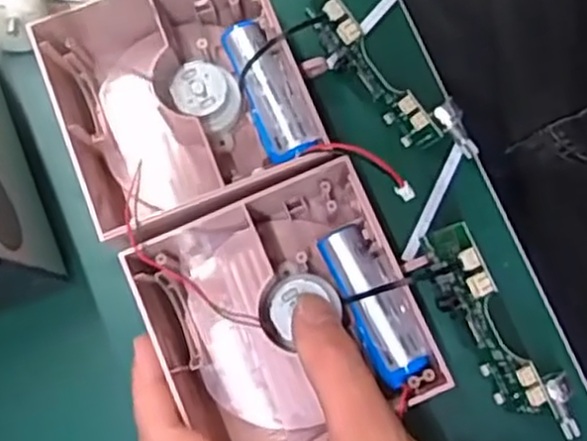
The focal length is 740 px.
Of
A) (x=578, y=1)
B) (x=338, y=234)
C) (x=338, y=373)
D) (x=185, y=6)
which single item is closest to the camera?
(x=338, y=373)

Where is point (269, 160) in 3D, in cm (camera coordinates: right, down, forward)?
(-1.0, -2.7, 32.6)

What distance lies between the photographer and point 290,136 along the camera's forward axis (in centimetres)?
31.9

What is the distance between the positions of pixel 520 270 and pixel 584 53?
0.735ft

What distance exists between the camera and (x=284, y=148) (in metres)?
0.319

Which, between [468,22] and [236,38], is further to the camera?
[468,22]

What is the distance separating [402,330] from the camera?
0.300 m

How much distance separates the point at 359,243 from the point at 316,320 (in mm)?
45

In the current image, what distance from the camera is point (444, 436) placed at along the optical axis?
0.329m

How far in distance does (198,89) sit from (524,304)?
0.176m

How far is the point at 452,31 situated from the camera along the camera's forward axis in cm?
49.9

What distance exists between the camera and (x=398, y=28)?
0.355m

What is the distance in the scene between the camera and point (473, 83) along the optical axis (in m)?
0.504

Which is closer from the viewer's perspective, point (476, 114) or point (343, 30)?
point (343, 30)

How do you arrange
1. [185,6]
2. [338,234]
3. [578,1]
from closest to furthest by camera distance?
[338,234]
[185,6]
[578,1]

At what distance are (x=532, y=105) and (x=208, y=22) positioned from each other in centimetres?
25.4

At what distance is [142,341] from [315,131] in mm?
113

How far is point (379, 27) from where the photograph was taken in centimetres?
35.5

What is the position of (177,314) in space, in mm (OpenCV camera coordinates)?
(-50, 41, 326)

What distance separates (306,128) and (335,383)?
11.3 centimetres

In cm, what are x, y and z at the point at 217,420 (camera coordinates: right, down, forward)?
(-3.3, 8.6, 32.3)

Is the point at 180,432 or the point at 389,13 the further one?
the point at 389,13

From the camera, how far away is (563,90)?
496 millimetres
